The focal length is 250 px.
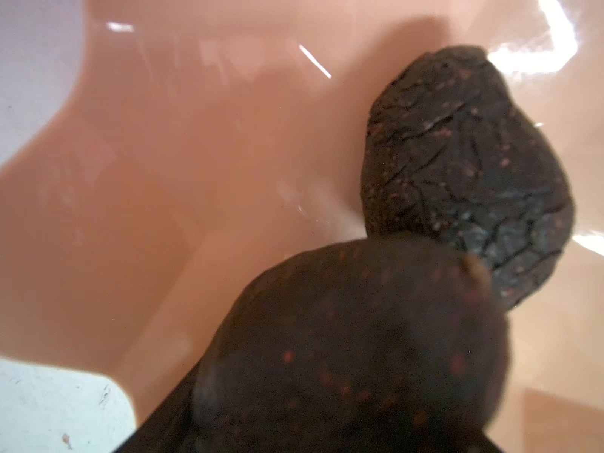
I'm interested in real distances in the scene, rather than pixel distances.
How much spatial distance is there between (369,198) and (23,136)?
13.2 centimetres

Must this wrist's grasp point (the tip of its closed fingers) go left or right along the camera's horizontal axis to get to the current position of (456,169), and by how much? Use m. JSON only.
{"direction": "right", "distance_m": 0.041}

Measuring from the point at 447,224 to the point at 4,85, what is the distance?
0.524 ft

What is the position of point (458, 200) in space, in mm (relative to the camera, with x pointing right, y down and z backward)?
(41, -6, -67)

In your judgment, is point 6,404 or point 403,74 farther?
point 6,404

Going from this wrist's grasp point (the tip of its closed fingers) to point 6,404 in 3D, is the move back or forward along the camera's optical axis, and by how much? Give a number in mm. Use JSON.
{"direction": "forward", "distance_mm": 37}

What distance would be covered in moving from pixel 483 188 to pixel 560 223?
2.3 centimetres

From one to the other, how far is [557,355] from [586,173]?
81 millimetres

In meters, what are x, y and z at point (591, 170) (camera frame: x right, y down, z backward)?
(0.116, -0.021, -0.100)

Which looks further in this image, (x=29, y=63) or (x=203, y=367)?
(x=29, y=63)

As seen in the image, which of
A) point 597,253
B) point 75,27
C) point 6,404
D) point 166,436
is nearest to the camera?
point 166,436

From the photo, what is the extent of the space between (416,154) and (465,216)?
0.067ft

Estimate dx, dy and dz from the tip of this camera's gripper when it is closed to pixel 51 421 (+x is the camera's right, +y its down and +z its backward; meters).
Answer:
(-0.134, 0.048, -0.043)

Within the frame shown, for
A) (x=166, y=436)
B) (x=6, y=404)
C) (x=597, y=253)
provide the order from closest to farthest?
(x=166, y=436) < (x=597, y=253) < (x=6, y=404)

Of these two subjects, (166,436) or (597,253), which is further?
(597,253)

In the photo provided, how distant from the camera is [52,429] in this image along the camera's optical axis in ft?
0.456

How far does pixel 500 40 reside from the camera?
0.255 ft

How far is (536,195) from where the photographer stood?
65mm

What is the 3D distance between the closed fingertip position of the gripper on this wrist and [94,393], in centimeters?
12.2

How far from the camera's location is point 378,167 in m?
0.076

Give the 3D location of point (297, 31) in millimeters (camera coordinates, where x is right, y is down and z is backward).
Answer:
(-1, -51, -71)

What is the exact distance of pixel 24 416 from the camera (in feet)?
0.444

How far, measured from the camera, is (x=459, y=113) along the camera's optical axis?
68 millimetres

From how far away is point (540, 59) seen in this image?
81 mm

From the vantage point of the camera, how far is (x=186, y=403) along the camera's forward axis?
0.074 meters

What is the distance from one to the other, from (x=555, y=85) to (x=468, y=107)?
0.162 ft

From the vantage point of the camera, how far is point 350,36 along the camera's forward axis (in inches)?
2.82
